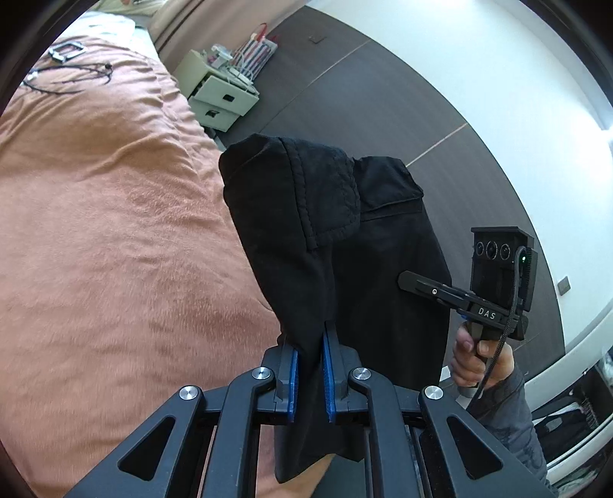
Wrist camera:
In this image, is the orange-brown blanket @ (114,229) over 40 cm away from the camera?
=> No
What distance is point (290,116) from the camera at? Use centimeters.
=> 108.5 cm
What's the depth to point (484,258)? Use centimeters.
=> 17.6 cm
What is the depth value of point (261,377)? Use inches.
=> 3.0 in
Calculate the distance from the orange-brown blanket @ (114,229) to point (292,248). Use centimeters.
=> 20.1 cm
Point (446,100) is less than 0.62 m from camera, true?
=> No
